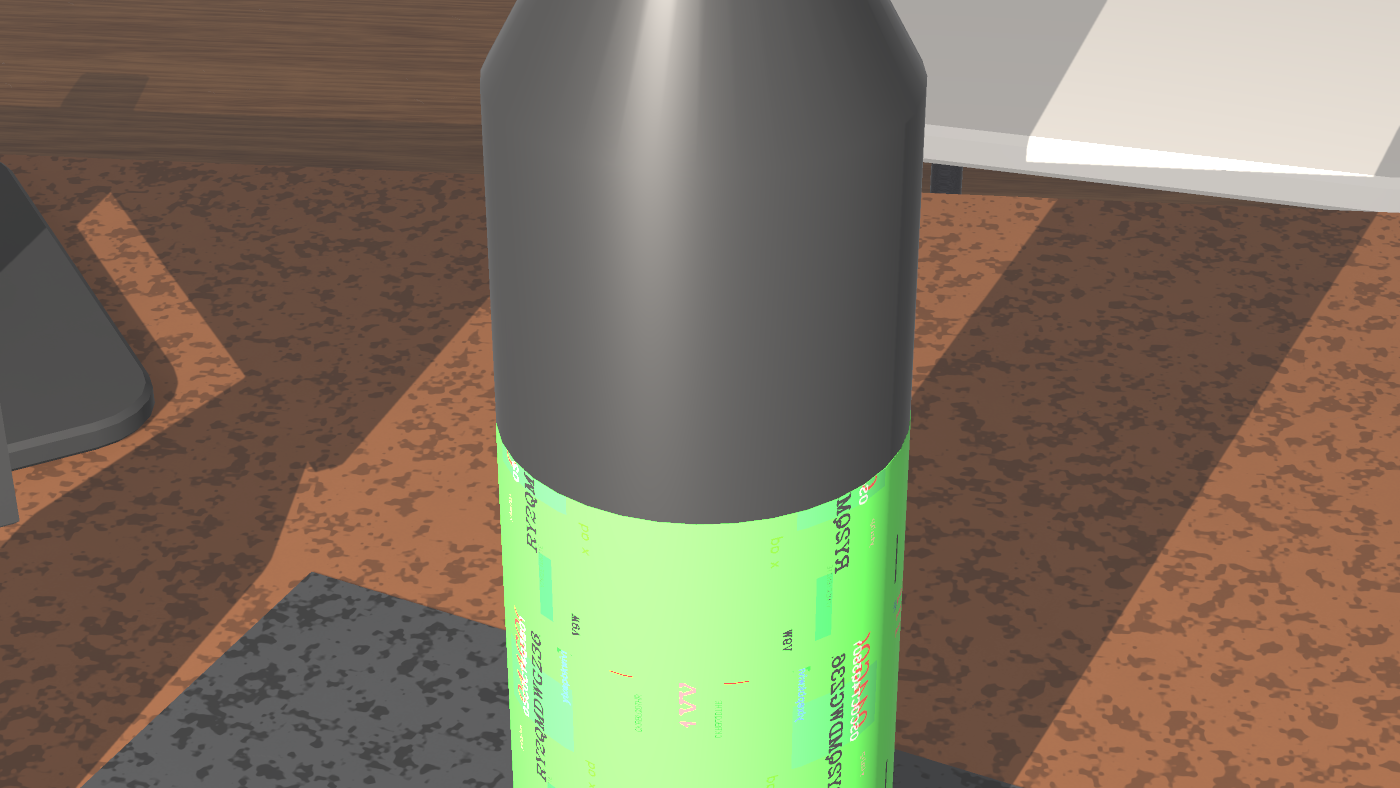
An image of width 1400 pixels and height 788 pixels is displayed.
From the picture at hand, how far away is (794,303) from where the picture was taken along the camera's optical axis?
1.609 feet

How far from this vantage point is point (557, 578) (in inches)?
21.01

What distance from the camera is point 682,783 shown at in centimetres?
54.7

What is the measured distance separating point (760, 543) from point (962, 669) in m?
0.22

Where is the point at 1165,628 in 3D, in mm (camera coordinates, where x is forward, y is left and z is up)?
(743, -134, -67)

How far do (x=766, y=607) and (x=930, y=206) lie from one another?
463mm

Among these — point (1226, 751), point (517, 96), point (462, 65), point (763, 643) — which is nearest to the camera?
point (517, 96)

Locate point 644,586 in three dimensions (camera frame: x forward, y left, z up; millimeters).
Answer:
(522, 11, -39)

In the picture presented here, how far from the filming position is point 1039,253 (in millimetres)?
937

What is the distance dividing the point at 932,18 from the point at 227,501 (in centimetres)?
128.5

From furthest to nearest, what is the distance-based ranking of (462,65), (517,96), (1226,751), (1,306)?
1. (462,65)
2. (1,306)
3. (1226,751)
4. (517,96)

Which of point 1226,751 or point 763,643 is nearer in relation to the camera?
point 763,643

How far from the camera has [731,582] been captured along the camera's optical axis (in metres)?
0.52

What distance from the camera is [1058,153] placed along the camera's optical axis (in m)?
1.82

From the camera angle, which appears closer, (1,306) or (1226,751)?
(1226,751)

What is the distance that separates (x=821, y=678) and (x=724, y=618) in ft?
0.10

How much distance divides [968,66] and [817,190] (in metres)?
1.47

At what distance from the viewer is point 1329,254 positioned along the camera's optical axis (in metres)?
0.94

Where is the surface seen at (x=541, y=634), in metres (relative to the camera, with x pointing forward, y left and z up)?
(0.547, 0.033, -0.051)

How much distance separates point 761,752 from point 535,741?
53mm

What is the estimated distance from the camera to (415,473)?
81.3 centimetres

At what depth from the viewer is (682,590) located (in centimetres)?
52.1

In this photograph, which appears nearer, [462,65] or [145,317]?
[145,317]
